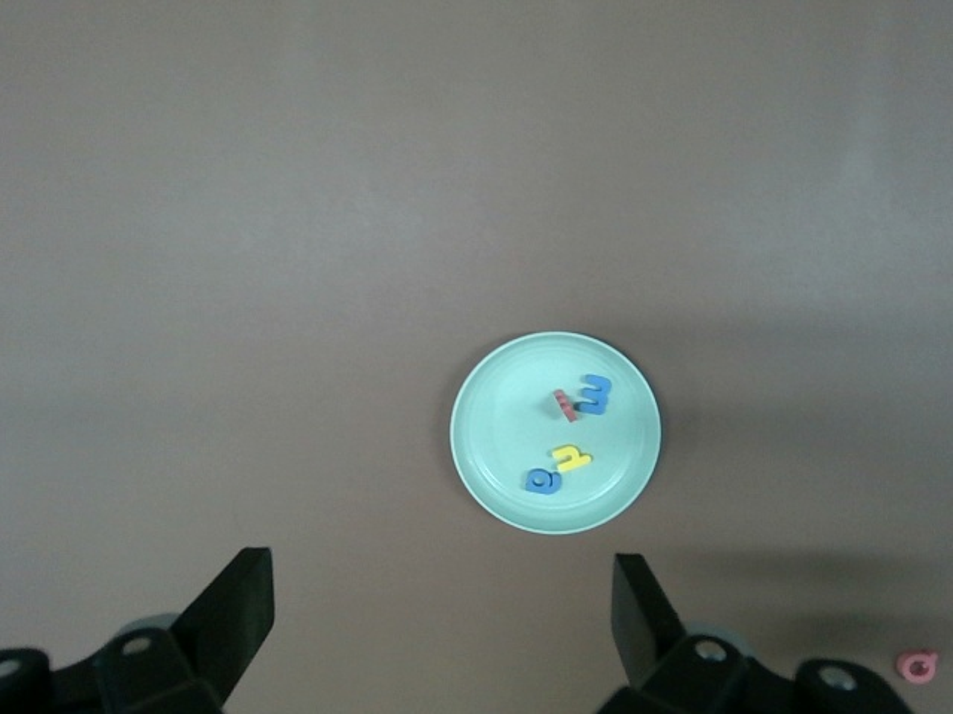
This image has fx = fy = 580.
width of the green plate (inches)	7.9
